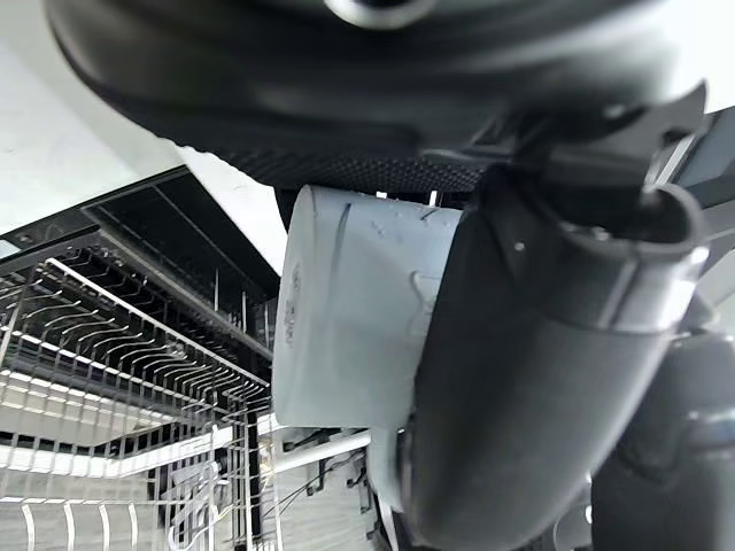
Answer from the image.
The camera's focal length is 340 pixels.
Query: Given the surface at (585, 169) and the surface at (369, 203), return the one farther from the camera.
Result: surface at (369, 203)
Query: What's farther from the viewpoint: the surface at (422, 117) or the cup at (346, 320)?
Result: cup at (346, 320)
Query: Camera distance of the surface at (160, 257)? Answer in inches. Round it.
Result: 13
Query: How far away from the viewer does the surface at (230, 394) sit? Answer in inches. Round it.
Result: 25
Query: Given 3 in, is the surface at (578, 147) nearer the camera than that?
Result: yes
Query: the surface at (441, 517) further than 2 in from cam
Result: yes
